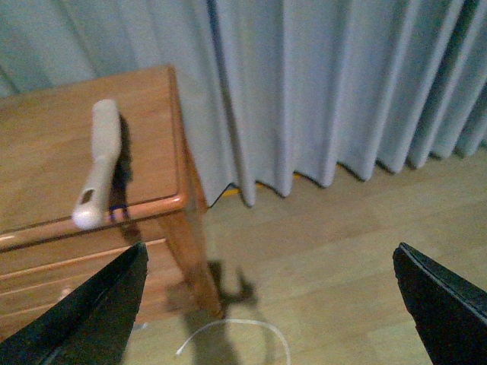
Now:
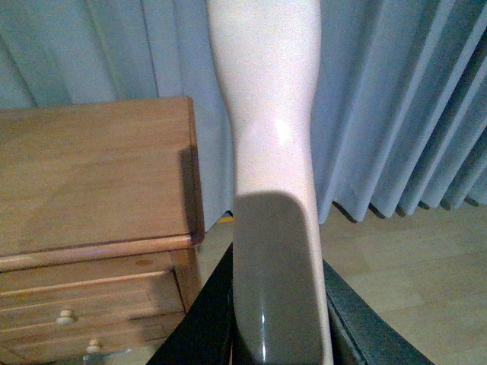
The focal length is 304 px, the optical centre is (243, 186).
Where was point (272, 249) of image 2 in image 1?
moved
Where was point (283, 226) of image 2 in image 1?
moved
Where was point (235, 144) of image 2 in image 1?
moved
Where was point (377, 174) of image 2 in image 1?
[380, 127]
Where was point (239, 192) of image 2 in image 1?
moved
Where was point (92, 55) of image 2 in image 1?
[61, 30]
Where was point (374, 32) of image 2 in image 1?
out of view
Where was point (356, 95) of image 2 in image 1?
[347, 41]
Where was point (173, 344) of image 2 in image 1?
on the gripper
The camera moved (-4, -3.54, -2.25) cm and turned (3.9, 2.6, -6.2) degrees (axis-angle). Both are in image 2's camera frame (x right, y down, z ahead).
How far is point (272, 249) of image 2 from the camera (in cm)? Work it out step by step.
Same point in image 1: it moved, so can't triangulate
Depth: about 7.1 cm
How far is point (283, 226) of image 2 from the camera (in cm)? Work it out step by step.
Same point in image 1: it moved, so can't triangulate
Depth: about 7.3 cm
